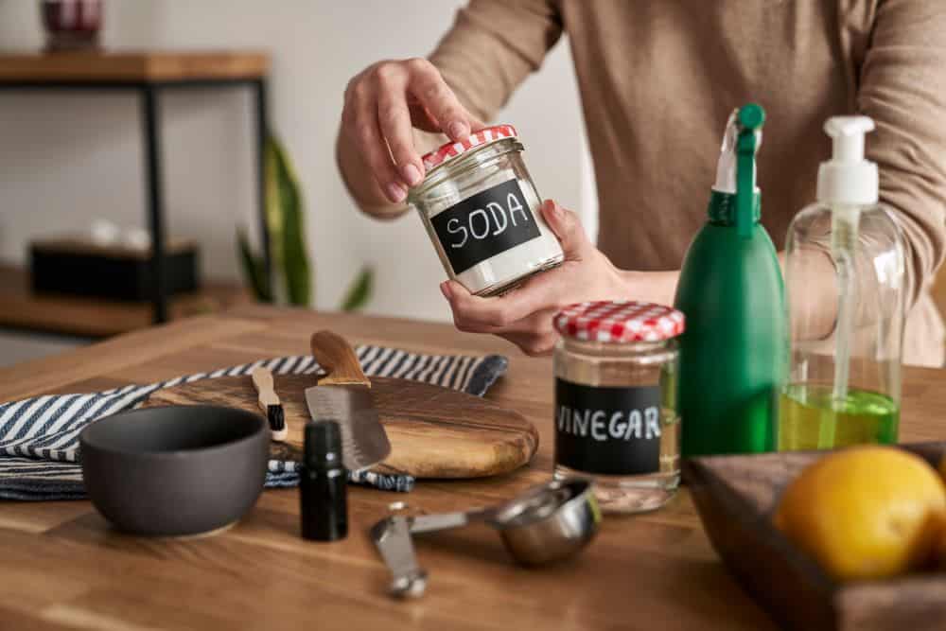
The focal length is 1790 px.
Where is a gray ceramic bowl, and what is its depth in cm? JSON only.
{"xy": [174, 466], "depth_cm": 96.5}
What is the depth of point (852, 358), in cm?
104.9
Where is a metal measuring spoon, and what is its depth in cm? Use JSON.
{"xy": [515, 521], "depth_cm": 96.0}
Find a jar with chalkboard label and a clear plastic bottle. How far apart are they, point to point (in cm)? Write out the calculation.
Jar with chalkboard label: at (619, 402), depth ~ 99.1 cm
Clear plastic bottle: at (858, 298), depth ~ 105.3 cm
Difference in the image plane ~ 15.8 cm
Depth difference = 105.3 - 99.1 = 6.2 cm
Total distance = sqrt(difference in the image plane**2 + depth difference**2) = sqrt(15.8**2 + 6.2**2) = 17.0 cm
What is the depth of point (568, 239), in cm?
115.6
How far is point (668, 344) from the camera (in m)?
1.016
